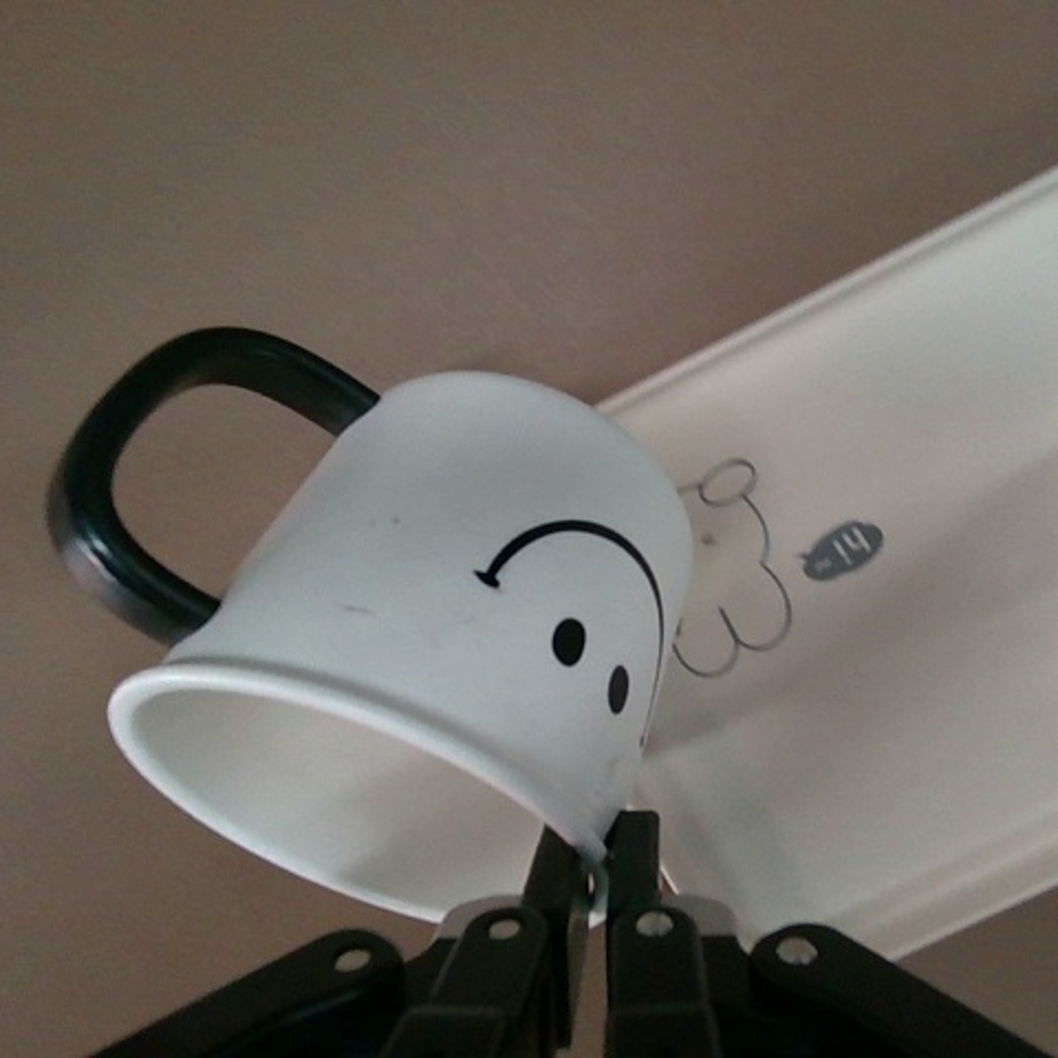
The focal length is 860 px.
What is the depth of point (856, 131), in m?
0.257
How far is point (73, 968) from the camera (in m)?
0.304
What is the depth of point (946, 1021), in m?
0.095
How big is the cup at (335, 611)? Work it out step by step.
Physical span ≈ 10.0 cm
Edges: (54, 534), (654, 699)
Span in pixels = √((654 − 54)² + (699 − 534)²) = 622 px
